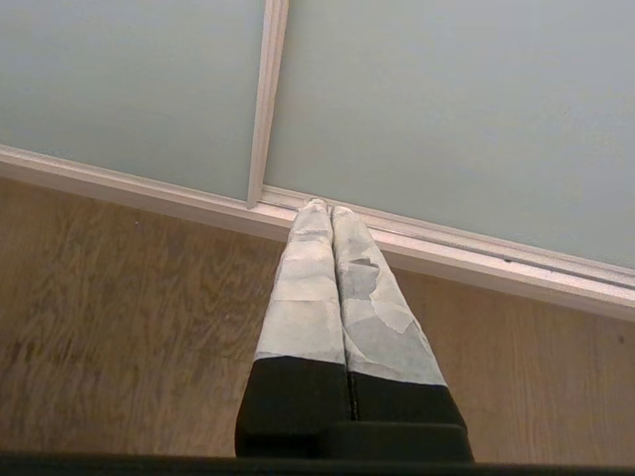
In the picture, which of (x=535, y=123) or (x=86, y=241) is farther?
(x=86, y=241)

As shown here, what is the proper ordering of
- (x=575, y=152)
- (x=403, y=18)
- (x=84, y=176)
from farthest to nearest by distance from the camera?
(x=84, y=176)
(x=575, y=152)
(x=403, y=18)

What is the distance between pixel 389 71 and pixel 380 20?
0.189 feet

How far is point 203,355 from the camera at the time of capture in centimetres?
67.0

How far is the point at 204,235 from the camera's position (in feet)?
2.471

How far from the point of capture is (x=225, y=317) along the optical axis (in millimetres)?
702

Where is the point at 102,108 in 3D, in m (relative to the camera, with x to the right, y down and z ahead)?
(-0.286, -0.172, 0.545)

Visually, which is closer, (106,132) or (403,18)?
(403,18)

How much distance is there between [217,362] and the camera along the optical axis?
0.669 meters

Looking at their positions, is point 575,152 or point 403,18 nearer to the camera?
point 403,18

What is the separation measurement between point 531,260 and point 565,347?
8.17 inches

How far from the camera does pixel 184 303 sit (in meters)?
0.697

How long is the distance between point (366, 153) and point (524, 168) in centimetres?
19.0

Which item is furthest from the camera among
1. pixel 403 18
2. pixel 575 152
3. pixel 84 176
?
pixel 84 176

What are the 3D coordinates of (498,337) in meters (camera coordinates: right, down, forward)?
(0.324, 0.180, 0.784)

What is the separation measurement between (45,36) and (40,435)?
533mm

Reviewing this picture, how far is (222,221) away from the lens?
2.460ft

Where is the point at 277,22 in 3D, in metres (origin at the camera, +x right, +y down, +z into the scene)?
(-0.038, -0.201, 0.393)

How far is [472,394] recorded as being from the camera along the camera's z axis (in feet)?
2.399

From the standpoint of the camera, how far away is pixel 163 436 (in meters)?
0.611

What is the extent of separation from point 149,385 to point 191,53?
1.583 ft

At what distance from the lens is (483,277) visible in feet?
2.562

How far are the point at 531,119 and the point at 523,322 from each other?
47.1 centimetres
